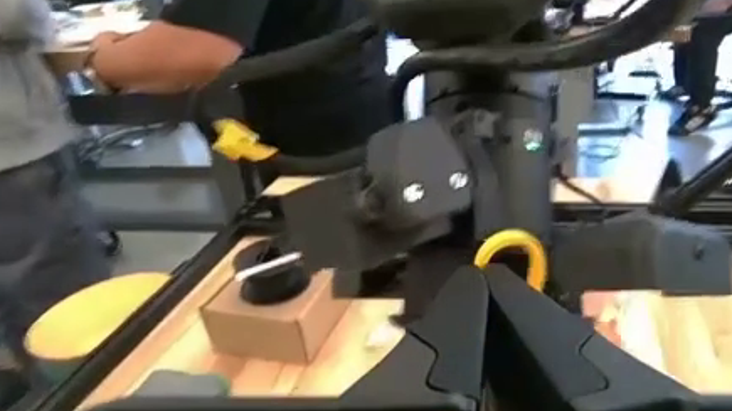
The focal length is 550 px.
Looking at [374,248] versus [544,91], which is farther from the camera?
[544,91]

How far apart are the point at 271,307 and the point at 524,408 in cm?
45.5

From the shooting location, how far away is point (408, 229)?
0.177 m

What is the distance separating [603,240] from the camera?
0.490ft

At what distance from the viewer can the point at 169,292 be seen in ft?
2.064

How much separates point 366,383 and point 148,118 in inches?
90.91

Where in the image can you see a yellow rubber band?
[512,251]

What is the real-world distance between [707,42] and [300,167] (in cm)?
236.0

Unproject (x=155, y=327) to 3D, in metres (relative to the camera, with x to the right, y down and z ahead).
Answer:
(-0.215, 0.126, 0.598)

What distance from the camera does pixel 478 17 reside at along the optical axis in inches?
6.50

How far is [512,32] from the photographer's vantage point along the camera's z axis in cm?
17.6

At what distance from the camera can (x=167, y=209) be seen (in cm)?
207.3

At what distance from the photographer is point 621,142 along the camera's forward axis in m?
2.717

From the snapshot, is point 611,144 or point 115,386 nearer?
point 115,386

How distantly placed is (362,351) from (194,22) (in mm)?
490

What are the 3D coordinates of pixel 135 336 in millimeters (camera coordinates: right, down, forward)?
(-227, 130, 577)

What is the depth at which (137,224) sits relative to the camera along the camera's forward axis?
2.040 metres

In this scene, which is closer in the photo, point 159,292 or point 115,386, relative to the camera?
point 115,386
